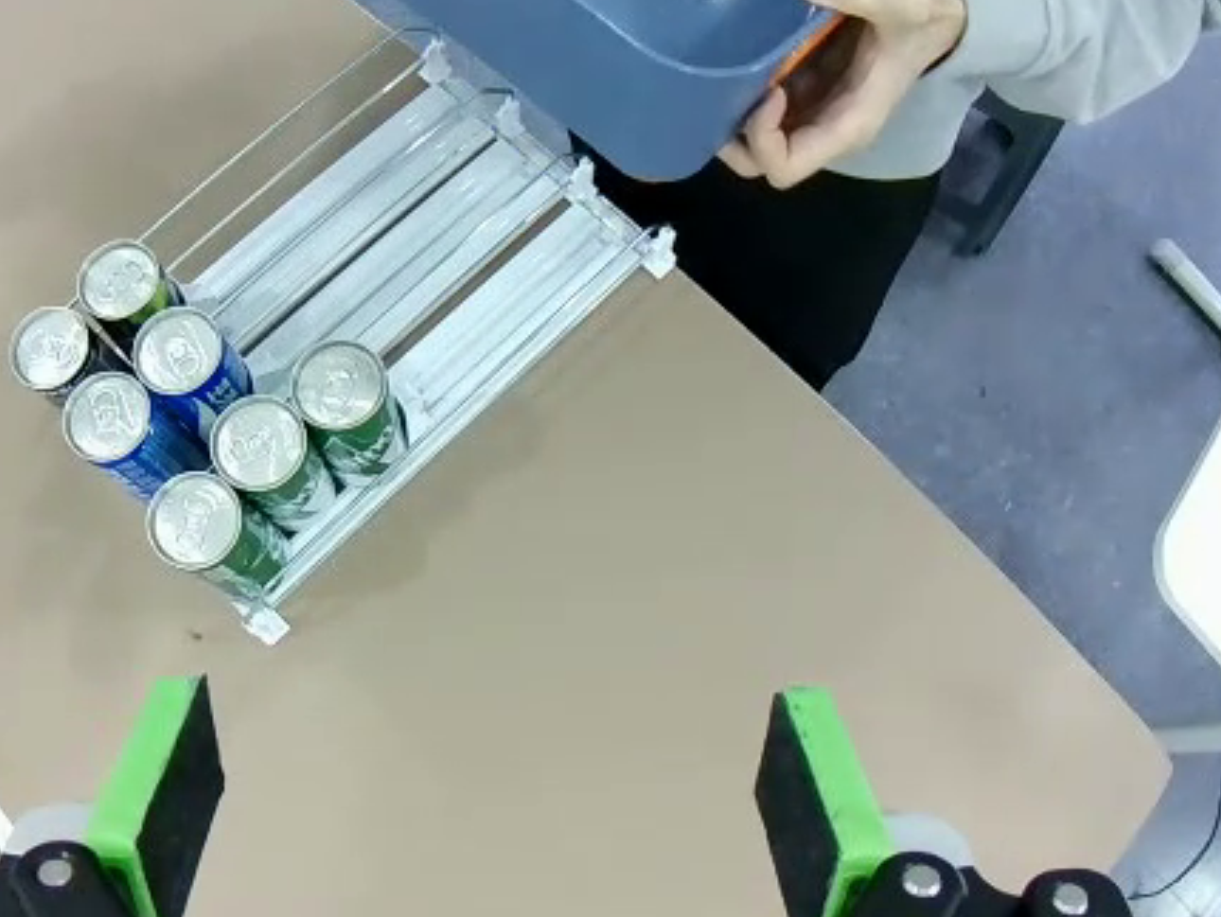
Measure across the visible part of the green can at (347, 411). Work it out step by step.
Actual span ~ 4.6 cm
Opposite edges: (311, 430), (390, 391)
Span in pixels = sqrt((390 - 311)**2 + (430 - 391)**2) = 88 px
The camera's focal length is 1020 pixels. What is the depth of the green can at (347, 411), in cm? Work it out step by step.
Distance from the camera = focal length * actual span / span in pixels = 1020 * 4.6 / 88 = 53.3 cm
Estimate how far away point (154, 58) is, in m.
0.771
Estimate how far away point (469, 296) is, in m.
0.693
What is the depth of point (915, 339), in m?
1.634
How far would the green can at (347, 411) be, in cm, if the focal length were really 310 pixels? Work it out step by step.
Distance from the camera = focal length * actual span / span in pixels = 310 * 4.6 / 88 = 16.2 cm
